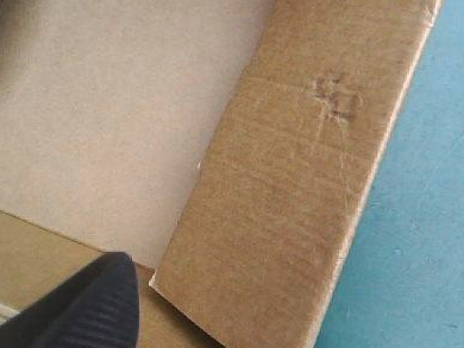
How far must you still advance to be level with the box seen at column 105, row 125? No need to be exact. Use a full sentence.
Along where the gripper points, the separation between its tips and the box seen at column 105, row 125 is 0.21 m.
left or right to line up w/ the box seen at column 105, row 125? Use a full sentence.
Relative to my fingers, the box seen at column 105, row 125 is on my left.
